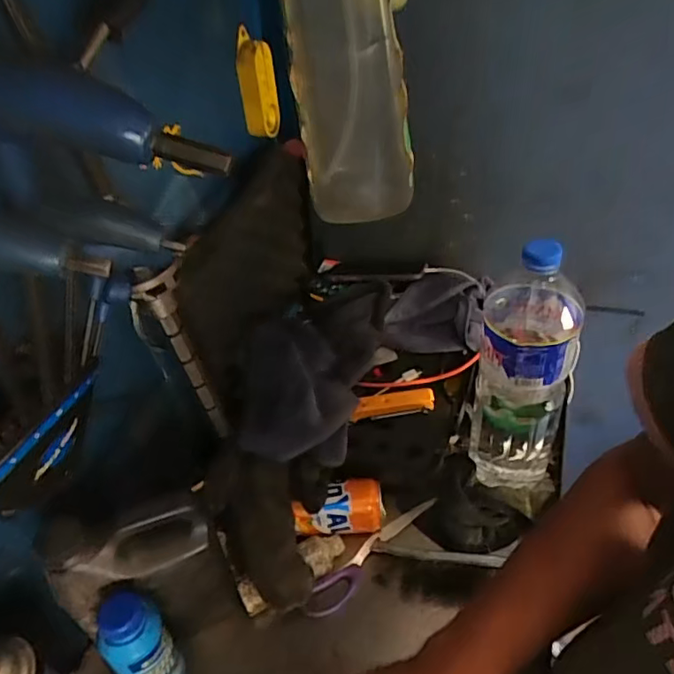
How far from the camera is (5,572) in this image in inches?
16.88

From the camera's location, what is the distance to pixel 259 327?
0.658m

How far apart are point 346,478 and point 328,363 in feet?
0.442

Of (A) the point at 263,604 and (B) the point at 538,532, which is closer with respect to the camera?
(B) the point at 538,532

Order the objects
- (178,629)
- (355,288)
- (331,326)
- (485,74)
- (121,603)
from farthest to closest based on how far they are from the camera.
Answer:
(355,288) → (331,326) → (485,74) → (178,629) → (121,603)

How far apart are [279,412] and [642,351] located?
364mm

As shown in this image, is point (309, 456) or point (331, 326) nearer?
point (309, 456)

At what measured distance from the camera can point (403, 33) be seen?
0.402 m

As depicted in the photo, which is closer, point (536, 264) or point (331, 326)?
point (536, 264)

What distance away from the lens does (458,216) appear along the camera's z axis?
2.702 feet

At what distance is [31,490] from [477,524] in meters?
0.429

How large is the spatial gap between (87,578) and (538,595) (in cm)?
34.4

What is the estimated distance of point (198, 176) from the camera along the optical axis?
0.577 metres

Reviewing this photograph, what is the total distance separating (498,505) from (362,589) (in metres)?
0.170

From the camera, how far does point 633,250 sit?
2.464 feet

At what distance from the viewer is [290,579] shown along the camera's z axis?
1.771 ft

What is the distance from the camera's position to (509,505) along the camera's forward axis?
58.3cm

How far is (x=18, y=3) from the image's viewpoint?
326mm

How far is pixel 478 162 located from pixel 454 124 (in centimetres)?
10.6

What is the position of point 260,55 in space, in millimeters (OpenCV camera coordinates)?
(-90, -331, 630)

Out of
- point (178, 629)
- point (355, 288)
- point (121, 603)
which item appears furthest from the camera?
point (355, 288)

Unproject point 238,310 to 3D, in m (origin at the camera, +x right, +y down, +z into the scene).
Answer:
(-0.116, -0.032, 0.632)

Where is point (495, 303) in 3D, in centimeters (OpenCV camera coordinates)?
(15.8, -3.3, 53.3)
